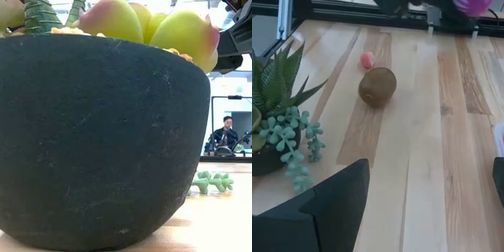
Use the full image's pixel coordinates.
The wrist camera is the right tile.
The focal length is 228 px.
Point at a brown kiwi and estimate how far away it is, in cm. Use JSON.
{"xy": [377, 85], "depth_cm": 32.8}
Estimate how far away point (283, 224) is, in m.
0.047
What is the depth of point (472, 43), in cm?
53.0
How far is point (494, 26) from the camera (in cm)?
56.8
